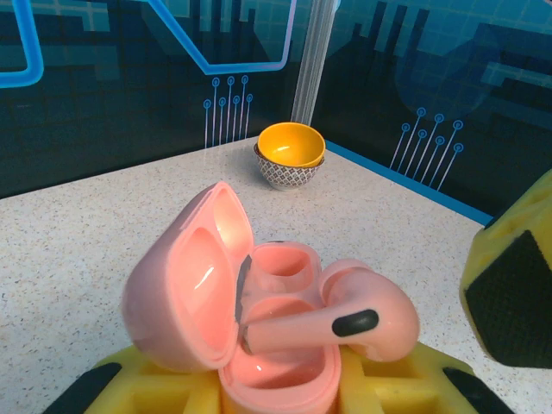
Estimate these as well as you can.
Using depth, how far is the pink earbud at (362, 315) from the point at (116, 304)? The estimated distance from the point at (116, 304) to the pink earbud at (362, 315) is 0.339 metres.
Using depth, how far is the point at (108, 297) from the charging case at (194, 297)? The estimated distance from the charging case at (194, 297) to the point at (108, 297) is 0.331 metres.
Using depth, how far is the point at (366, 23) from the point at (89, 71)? The estimated distance from the point at (89, 71) to the point at (366, 23) is 0.528 metres.
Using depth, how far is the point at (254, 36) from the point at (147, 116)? The estimated distance from the point at (147, 116) to the point at (254, 36) is 0.262 metres.
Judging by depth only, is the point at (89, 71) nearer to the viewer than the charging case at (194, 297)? no
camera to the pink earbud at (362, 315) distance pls The z-distance from the camera to the pink earbud at (362, 315) is 0.056 metres.
